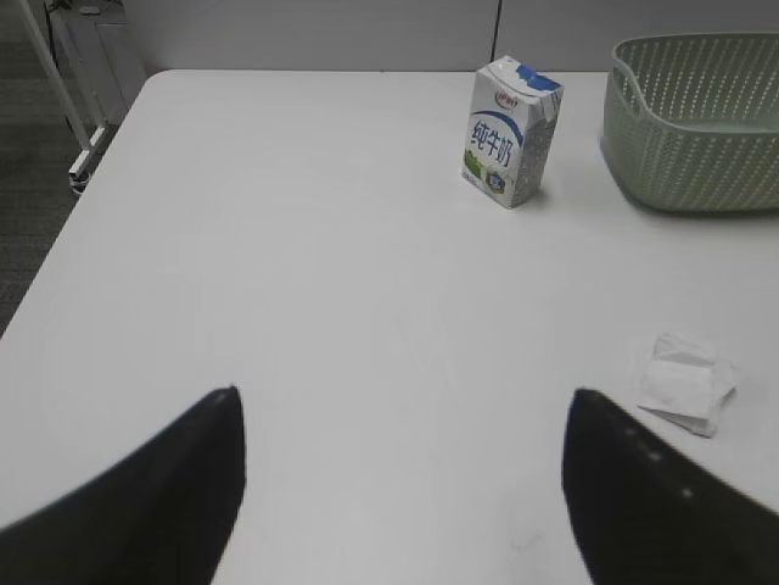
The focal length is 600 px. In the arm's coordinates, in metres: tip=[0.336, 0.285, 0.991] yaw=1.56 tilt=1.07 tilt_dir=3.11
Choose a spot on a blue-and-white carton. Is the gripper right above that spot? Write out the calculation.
Blue-and-white carton: pixel (515, 104)
Going straight down, the gripper lands: below the picture
Gap right in the picture ≈ 0.094 m
Gap up in the picture ≈ 0.348 m
Picture right, in the arm's axes = (cos(yaw), sin(yaw)) = (cos(1.56), sin(1.56)) = (0.011, 1.000)
Picture up, in the arm's axes = (-sin(yaw), cos(yaw)) = (-1.000, 0.011)
Move = gap right · picture right + gap up · picture up = 0.094 · (0.011, 1.000) + 0.348 · (-1.000, 0.011) = (-0.347, 0.098) m
New position = tip + move = (0.336, 0.285) + (-0.347, 0.098) = (-0.011, 0.383) m
Length of the move = √((-0.347)² + 0.098²) = 0.361 m
Lined up (within 0.02 m)? 0.361 ≥ 0.02, so no
